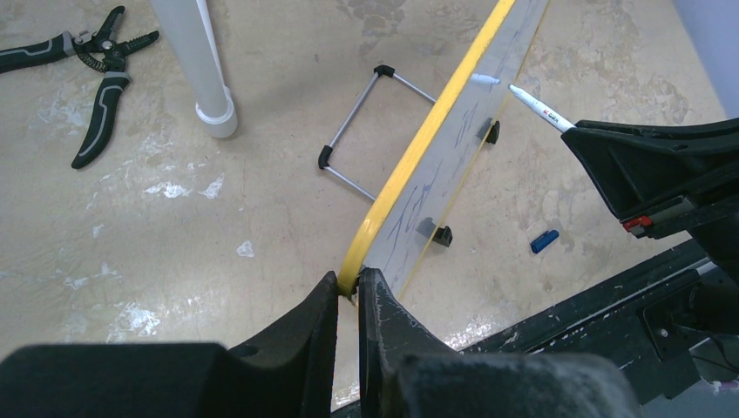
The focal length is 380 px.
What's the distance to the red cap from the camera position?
red cap not found
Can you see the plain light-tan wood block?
no
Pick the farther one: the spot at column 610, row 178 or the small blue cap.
the small blue cap
